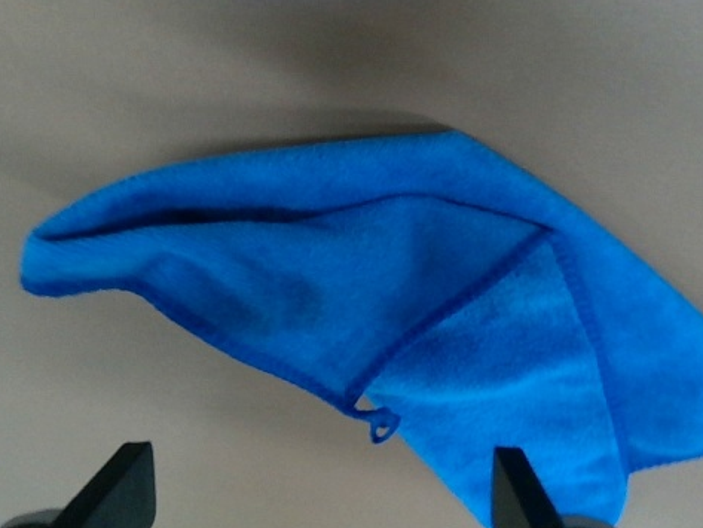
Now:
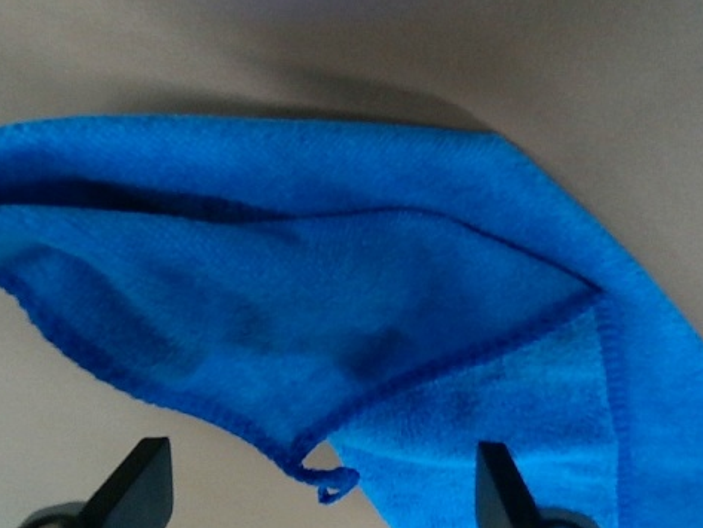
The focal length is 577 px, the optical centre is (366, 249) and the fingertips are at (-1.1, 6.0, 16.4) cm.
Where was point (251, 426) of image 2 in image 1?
[313, 380]
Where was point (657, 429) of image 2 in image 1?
[621, 334]
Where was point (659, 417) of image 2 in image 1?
[620, 324]
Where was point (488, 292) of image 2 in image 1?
[469, 244]
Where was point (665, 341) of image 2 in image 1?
[608, 261]
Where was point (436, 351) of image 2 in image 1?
[441, 299]
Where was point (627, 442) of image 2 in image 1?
[602, 350]
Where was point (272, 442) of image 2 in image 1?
[330, 392]
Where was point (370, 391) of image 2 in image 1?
[398, 340]
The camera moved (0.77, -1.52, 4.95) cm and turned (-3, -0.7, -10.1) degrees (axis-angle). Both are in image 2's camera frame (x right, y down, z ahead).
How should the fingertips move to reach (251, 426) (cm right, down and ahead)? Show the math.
In image 1: (313, 380)
Lens distortion: small
Corrected for the turn = (313, 380) rotated by (3, 0.7, 10.1) degrees = (301, 338)
Disparity in y = 338 - 426 = -88 px
Pixels from centre = 338 - 249 = 89 px
Depth = (focal length × move down - pixels from centre × move ahead) / disparity = (577 × (-1.52) - 89 × 4.95) / (-88) = (-877.04 - 440.55) / (-88) = -1317.59 / (-88) = 15.0 cm
Right of the camera = (x - centre x) × depth / focal length = (251 - 366) × 15.0 / 577 = -3.0 cm
Down from the camera = (y - centre y) × depth / focal length = (426 - 249) × 15.0 / 577 = 4.6 cm
From the fingertips = (right, down, depth) - fingertips = (-3.0, 4.6, 15.0) - (-1.1, 6.0, 16.4) = (-1.9, -1.4, -1.4) cm
Between the fingers? maybe
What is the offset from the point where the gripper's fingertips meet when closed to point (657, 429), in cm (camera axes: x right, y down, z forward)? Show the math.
In image 1: (621, 334)
Lens distortion: small
Corrected for the turn = (621, 334) rotated by (3, 0.7, 10.1) degrees = (611, 348)
Disparity in y = 348 - 429 = -81 px
Pixels from centre = 348 - 249 = 99 px
Depth = (focal length × move down - pixels from centre × move ahead) / disparity = (577 × (-1.52) - 99 × 4.95) / (-81) = (-877.04 - 490.05) / (-81) = -1367.09 / (-81) = 16.9 cm
Right of the camera = (x - centre x) × depth / focal length = (657 - 366) × 16.9 / 577 = 8.5 cm
Down from the camera = (y - centre y) × depth / focal length = (429 - 249) × 16.9 / 577 = 5.3 cm
From the fingertips = (right, down, depth) - fingertips = (8.5, 5.3, 16.9) - (-1.1, 6.0, 16.4) = (9.6, -0.7, 0.5) cm
Between the fingers? no
